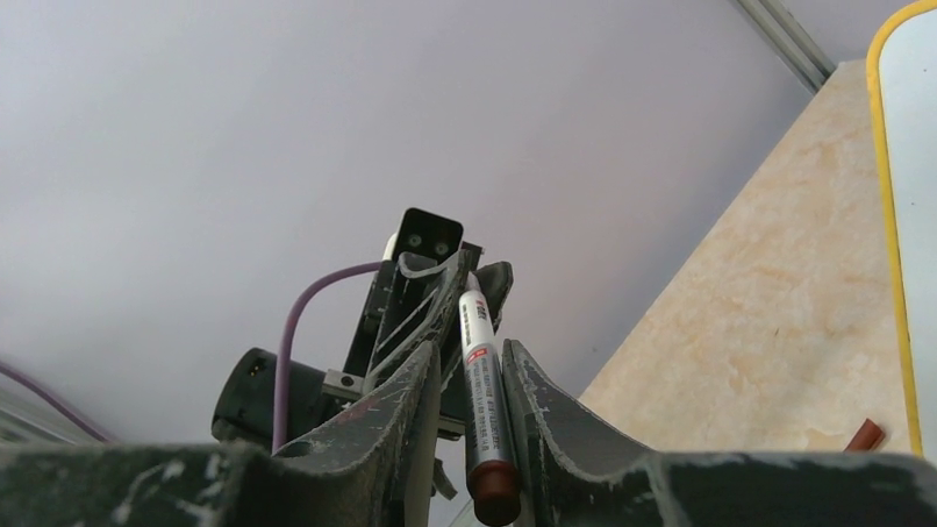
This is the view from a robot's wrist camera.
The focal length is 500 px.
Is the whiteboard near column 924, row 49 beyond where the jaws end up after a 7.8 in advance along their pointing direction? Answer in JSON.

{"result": false}

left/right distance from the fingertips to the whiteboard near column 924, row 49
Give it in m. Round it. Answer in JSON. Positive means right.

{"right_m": 0.21}

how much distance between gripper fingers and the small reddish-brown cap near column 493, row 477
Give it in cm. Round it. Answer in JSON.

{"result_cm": 6}

